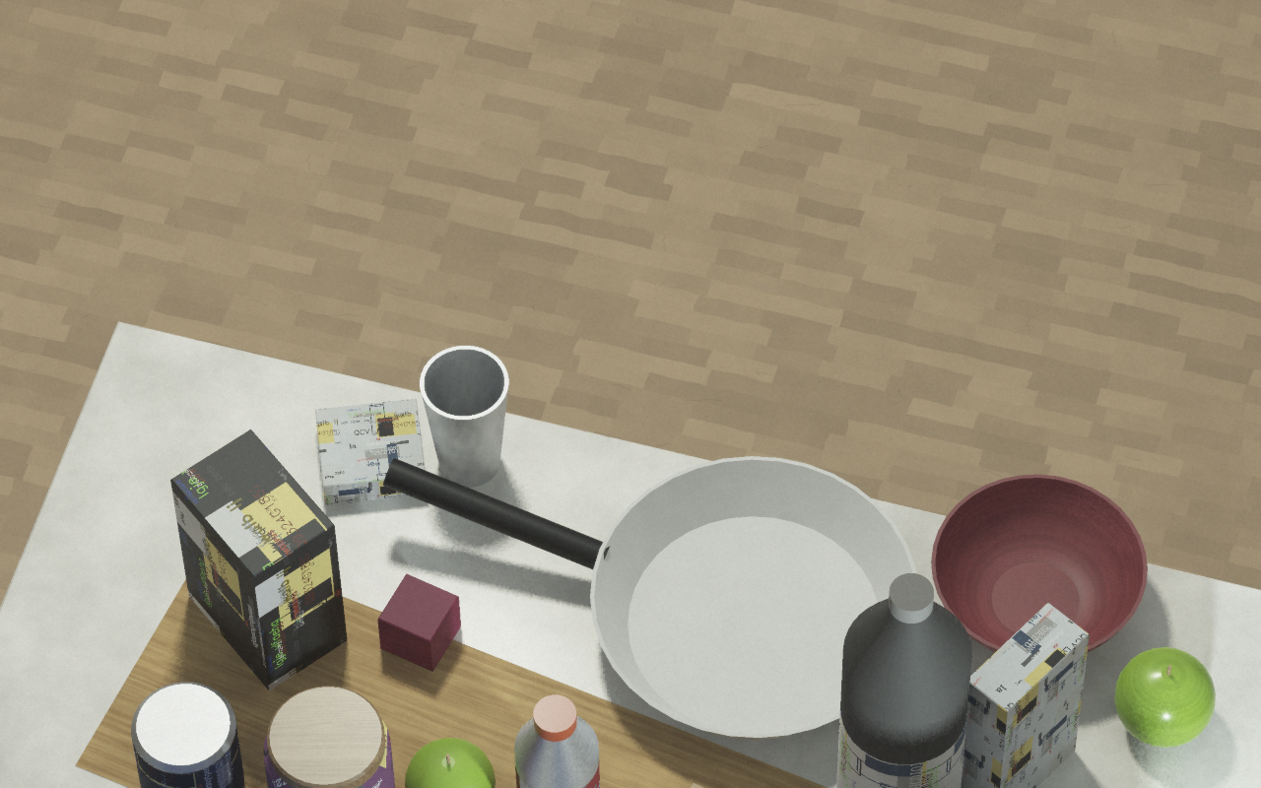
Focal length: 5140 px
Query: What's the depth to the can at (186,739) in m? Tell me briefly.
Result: About 3.6 m.
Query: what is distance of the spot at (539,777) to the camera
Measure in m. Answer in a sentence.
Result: The depth is 3.6 m.
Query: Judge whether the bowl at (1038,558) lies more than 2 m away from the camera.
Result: yep
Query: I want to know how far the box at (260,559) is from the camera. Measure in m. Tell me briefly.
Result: Close to 3.6 m.
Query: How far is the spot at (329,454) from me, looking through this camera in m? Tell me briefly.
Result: Depth: 3.8 m.
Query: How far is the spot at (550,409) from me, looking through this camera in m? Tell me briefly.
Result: Roughly 4.9 m.
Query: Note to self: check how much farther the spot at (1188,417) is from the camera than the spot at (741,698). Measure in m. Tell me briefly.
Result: Something like 1.2 m.
